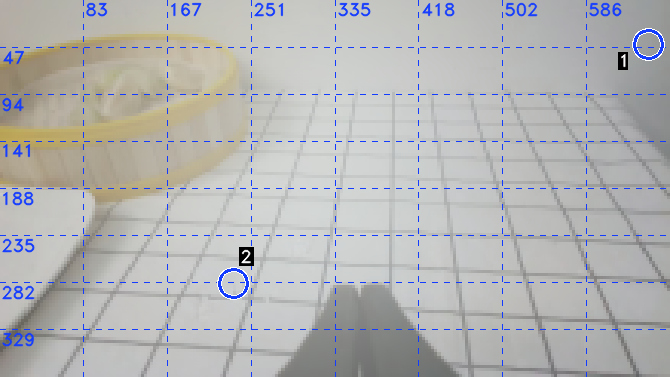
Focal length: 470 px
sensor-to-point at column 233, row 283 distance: 13 inches.
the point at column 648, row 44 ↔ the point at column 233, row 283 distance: 21 inches.
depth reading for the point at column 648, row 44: 21 inches.
